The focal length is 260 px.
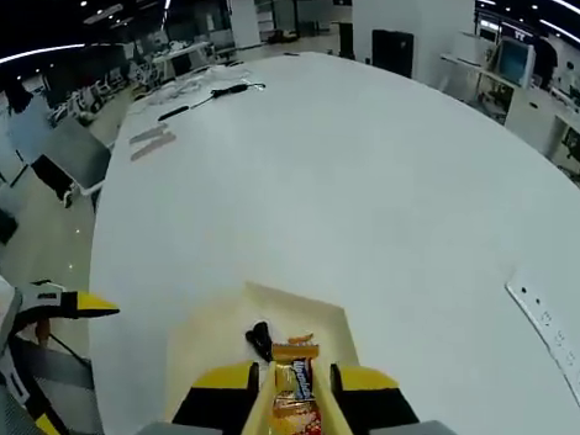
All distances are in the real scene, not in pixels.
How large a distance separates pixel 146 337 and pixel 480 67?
8.819ft

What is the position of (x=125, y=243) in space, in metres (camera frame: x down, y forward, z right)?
(0.038, 0.400, -0.297)

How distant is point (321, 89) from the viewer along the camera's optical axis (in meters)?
0.822

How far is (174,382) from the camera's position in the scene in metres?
0.209

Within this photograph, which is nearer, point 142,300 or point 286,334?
point 286,334

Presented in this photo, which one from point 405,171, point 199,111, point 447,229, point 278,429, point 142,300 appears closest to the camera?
point 278,429

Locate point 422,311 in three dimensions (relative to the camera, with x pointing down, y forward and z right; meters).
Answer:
(0.108, 0.266, 0.159)

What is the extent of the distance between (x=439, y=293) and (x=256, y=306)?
0.752ft

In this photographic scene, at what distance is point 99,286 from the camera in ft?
1.111

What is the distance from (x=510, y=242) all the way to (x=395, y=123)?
408mm

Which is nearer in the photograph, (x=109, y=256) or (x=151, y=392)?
(x=151, y=392)

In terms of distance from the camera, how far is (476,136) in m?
0.563

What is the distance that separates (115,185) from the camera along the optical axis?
0.553 m

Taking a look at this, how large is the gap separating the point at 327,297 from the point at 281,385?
0.205 metres

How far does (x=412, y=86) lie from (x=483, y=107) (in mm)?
1994

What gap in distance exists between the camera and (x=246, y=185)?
0.464 m

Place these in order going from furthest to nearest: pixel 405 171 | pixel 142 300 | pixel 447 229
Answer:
1. pixel 405 171
2. pixel 447 229
3. pixel 142 300

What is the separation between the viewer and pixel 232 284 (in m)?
0.322

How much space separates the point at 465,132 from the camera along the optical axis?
1.884 feet

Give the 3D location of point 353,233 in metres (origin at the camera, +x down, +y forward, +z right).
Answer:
(0.022, 0.360, 0.090)

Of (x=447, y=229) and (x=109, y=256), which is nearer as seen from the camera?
(x=447, y=229)

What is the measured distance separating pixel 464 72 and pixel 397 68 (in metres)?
0.831

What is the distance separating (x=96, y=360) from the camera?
24.8 cm
